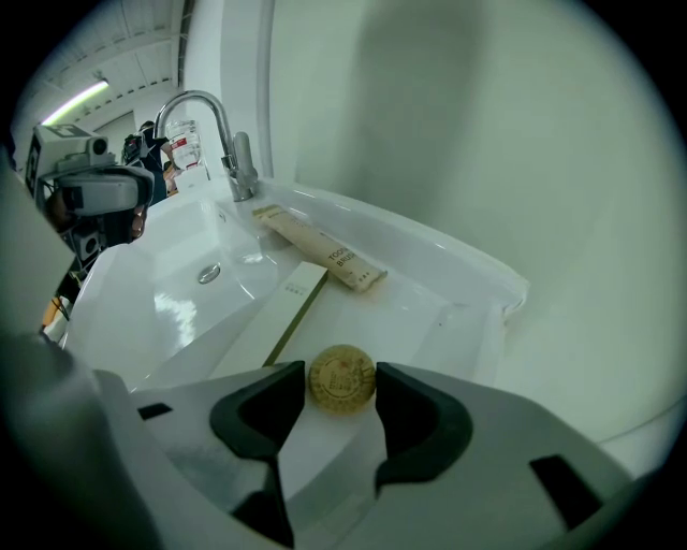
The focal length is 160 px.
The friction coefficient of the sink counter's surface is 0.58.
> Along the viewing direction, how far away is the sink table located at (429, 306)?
15.0cm.
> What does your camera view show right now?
A gripper is positioned around a small round item on a white sink counter, with a packet, a slim box and a chrome faucet nearby.
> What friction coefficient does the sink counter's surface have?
0.58
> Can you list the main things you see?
sink, faucet, toothbrush packet, slim box, round item, gripper
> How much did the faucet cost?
I can't tell its price from the image.
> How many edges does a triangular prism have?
Nine edges
